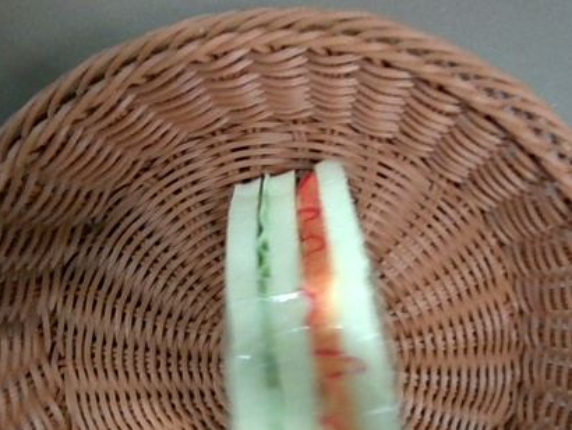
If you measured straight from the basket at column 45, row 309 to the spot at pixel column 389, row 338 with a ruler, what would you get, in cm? 15.4 centimeters
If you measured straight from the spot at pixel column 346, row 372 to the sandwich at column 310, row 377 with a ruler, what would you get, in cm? 1.1 centimeters
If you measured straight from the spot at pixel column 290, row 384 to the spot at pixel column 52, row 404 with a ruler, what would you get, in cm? 14.6 centimeters
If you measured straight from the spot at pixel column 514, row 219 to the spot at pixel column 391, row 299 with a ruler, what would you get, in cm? 6.4 centimeters
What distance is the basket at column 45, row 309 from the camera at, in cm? 24.6 centimeters
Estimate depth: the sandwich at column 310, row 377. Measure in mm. 162 millimeters
